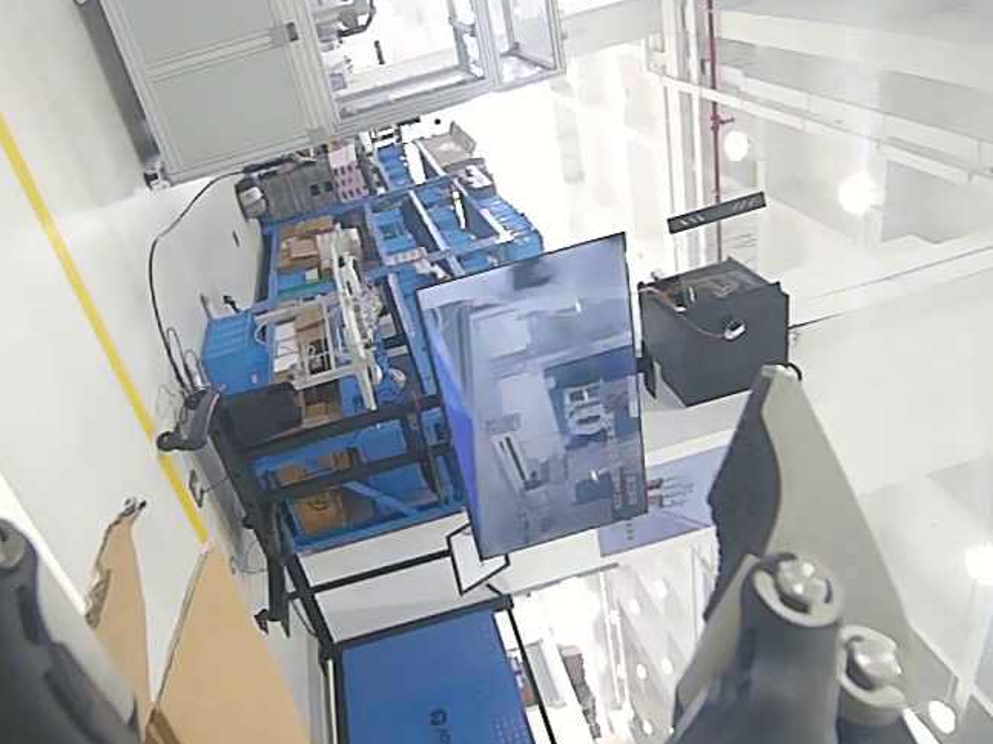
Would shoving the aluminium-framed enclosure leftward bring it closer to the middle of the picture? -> no
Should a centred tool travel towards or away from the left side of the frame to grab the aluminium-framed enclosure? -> towards
